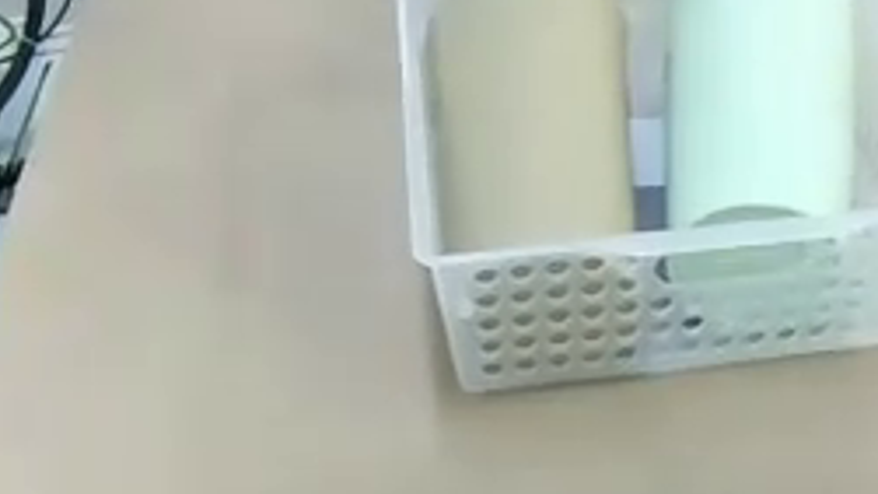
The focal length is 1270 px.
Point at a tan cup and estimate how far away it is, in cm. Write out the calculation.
Location: (533, 92)
Opposite edges: (433, 108), (625, 97)
Size in the image = sqrt((625 - 433)^2 + (108 - 97)^2) = 192 px
Real size ≈ 7.3 cm
Depth = focal length * real size / size in the image = 1270 * 7.3 / 192 = 48.3 cm
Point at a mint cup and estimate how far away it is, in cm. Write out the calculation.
Location: (764, 78)
Opposite edges: (666, 82), (855, 82)
Size in the image = 855 - 666 = 189 px
Real size ≈ 7.3 cm
Depth = focal length * real size / size in the image = 1270 * 7.3 / 189 = 49.1 cm
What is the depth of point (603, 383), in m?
0.46
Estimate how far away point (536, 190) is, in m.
0.44
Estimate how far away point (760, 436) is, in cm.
44.0
